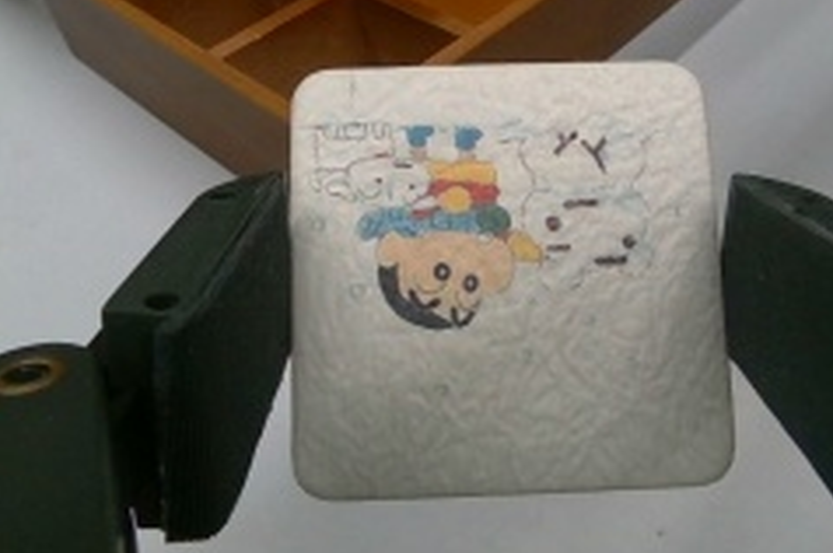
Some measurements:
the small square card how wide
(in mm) 52
